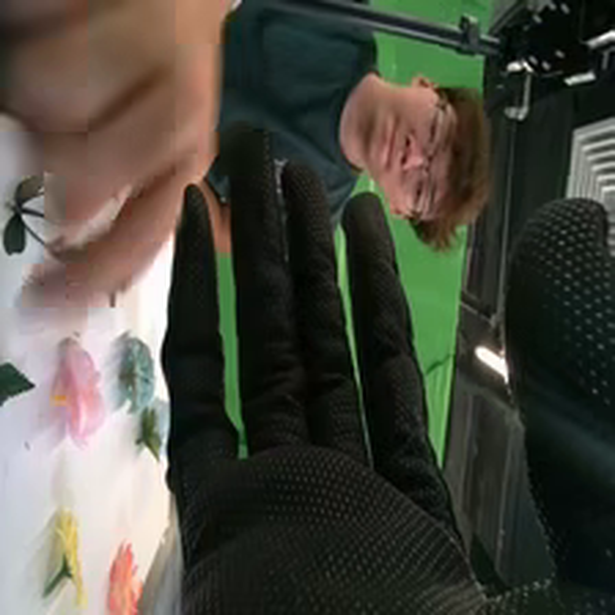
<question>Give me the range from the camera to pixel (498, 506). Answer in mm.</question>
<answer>about 2398 mm</answer>
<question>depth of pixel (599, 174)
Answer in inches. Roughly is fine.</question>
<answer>about 66 in</answer>
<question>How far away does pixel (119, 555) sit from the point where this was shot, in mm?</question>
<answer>about 321 mm</answer>
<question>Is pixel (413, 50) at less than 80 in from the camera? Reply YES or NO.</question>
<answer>YES</answer>
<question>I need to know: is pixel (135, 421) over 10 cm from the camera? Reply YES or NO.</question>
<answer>YES</answer>
